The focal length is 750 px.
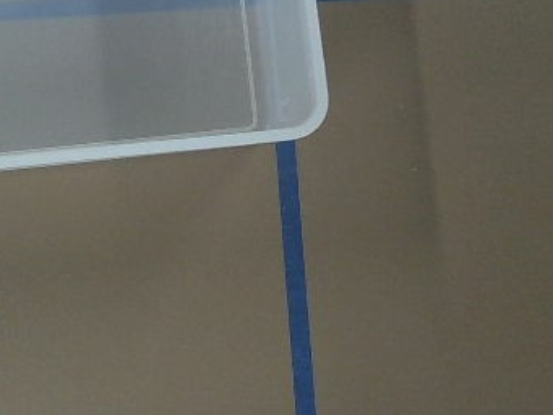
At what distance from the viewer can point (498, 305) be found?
40.9 centimetres

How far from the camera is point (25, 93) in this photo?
385mm

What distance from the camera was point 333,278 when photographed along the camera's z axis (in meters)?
0.400

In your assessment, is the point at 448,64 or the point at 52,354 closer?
the point at 52,354

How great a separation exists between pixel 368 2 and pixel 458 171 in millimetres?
102

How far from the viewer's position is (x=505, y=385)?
0.407 meters

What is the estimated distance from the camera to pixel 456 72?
0.414m

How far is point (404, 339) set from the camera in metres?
0.403

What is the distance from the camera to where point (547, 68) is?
419mm

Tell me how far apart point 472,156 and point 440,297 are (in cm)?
7.7

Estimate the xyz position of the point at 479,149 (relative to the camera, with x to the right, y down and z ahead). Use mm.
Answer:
(107, -31, 413)

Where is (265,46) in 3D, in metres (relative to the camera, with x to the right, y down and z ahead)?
(-0.006, -0.083, 0.389)

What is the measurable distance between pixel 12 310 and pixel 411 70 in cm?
24.5

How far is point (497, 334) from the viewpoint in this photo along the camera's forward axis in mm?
408

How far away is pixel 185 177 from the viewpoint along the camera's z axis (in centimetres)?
39.3

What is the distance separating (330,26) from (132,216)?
14.6cm

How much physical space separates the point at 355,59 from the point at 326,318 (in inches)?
5.45

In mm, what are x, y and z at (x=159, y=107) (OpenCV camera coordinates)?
(-62, -53, 393)

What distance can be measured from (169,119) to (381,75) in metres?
0.116
